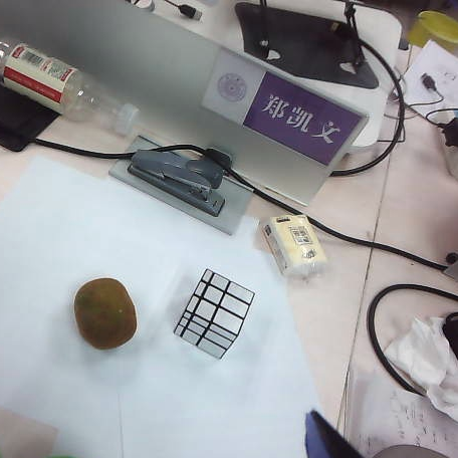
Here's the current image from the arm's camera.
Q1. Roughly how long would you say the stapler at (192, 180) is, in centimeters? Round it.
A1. Around 11 cm, longest side.

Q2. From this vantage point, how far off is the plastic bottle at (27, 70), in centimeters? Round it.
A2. The camera is 60 cm from the plastic bottle at (27, 70).

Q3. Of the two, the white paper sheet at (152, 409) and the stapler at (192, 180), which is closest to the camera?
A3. The white paper sheet sits closer.

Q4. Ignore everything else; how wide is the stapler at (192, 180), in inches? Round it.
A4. Approximately 2 in.

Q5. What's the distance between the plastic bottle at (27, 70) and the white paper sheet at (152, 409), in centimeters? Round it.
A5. It comes to 45 cm.

